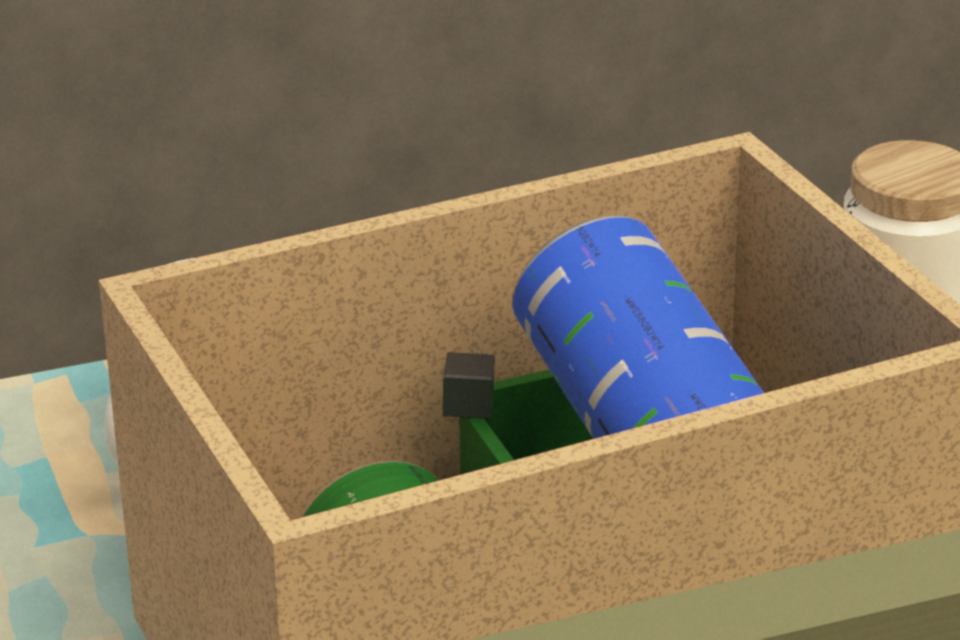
From where the picture was taken, pixel (63, 551) is about 117 cm away.
Out of the block at pixel (468, 385) and pixel (49, 115), closest to the camera is the block at pixel (468, 385).
Of the two, the can at pixel (624, 328) and pixel (79, 84), the farther is pixel (79, 84).
The range from the camera to pixel (649, 406) is 99 cm.
